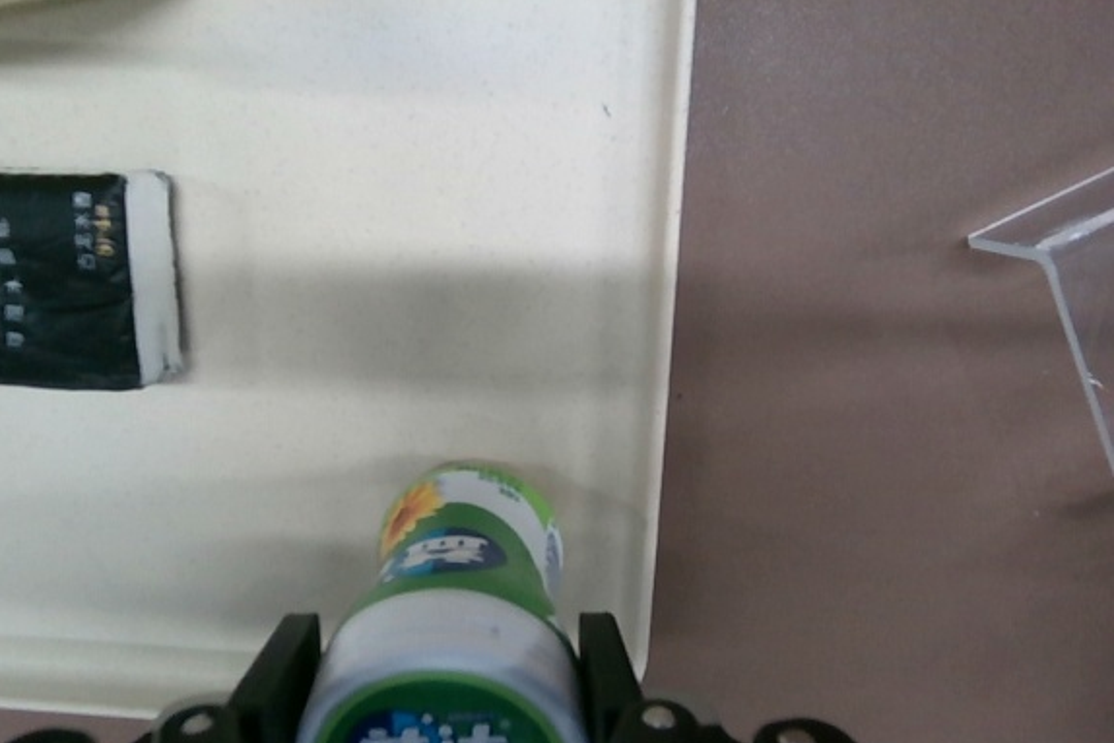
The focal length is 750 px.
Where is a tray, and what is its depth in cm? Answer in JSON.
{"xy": [418, 123], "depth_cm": 19.0}
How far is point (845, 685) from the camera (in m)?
0.225
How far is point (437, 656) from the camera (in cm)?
12.8
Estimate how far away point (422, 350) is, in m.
0.205
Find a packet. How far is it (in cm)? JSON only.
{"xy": [12, 278], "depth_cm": 17.8}
